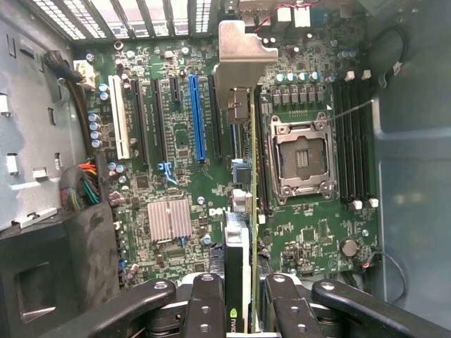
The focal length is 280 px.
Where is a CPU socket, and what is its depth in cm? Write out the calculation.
Pixel: (301, 149)
Edges: (298, 122), (304, 194)
Size in pixels = sqrt((304 - 298)**2 + (194 - 122)**2) = 72 px
Physical size ~ 8.3 cm
Depth = focal length * physical size / size in pixels = 280 * 8.3 / 72 = 32.3 cm
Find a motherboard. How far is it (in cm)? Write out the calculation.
Pixel: (177, 156)
Edges: (109, 170), (371, 141)
Size in pixels = sqrt((371 - 109)**2 + (170 - 141)**2) = 264 px
Physical size ~ 30.1 cm
Depth = focal length * physical size / size in pixels = 280 * 30.1 / 264 = 31.9 cm
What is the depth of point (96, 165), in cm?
27.6
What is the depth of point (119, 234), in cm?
30.1
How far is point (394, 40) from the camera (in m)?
0.282
